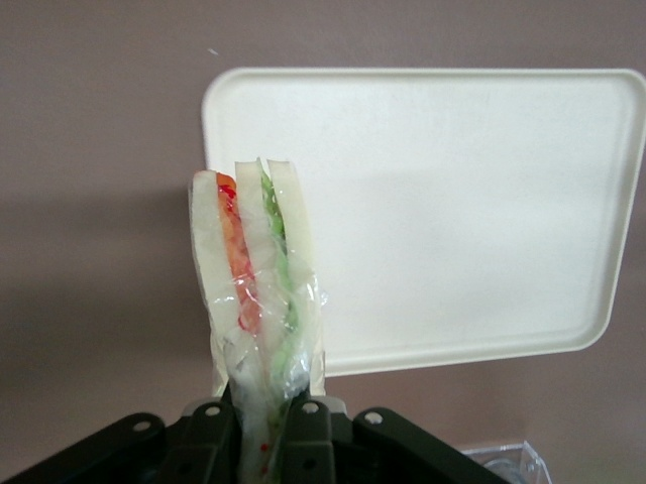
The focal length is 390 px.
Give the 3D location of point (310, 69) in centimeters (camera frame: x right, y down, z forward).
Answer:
(-1.2, -13.8, 30.2)

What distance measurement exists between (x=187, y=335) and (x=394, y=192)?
8.70 inches

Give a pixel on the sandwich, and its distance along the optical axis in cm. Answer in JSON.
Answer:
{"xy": [256, 304], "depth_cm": 13.1}

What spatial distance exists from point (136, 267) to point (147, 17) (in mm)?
190

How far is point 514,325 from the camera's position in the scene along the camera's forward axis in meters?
0.389

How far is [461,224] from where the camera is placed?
35.3cm

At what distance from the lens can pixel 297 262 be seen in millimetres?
137

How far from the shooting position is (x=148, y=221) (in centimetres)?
31.6

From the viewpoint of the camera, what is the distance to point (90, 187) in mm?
304

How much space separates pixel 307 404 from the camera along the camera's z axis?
0.119 m

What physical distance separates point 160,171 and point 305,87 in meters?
0.132

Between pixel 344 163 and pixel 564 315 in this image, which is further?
pixel 564 315

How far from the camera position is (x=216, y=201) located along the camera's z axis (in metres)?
0.144

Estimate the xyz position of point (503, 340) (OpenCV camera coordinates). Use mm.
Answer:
(178, 93, 391)

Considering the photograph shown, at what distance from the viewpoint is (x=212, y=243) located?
136 mm

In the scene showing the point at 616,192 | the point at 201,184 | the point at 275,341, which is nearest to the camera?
the point at 275,341

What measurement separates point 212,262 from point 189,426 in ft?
0.168

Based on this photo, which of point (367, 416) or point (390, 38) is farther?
point (390, 38)
